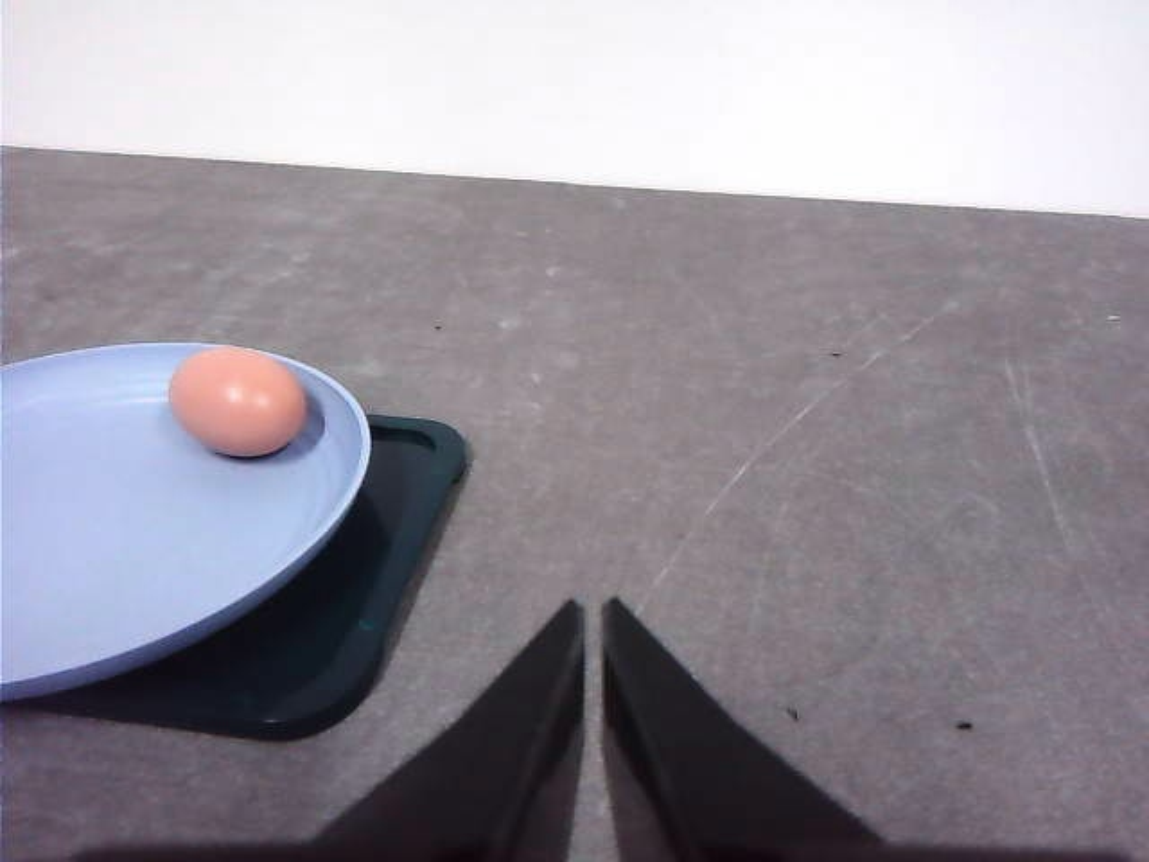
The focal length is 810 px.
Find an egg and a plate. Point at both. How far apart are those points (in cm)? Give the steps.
Egg: pixel (239, 401), depth: about 31.8 cm
Plate: pixel (126, 541), depth: about 29.7 cm
Gap across the image: about 6.1 cm
Depth gap = 31.8 - 29.7 = 2.1 cm
Total distance = sqrt(gap across the image^2 + depth gap^2) = sqrt(6.1^2 + 2.1^2) = 6.5 cm
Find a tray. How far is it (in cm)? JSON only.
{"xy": [386, 541], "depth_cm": 30.6}
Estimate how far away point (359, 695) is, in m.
0.249
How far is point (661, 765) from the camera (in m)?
0.076
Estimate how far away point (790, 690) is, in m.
0.261
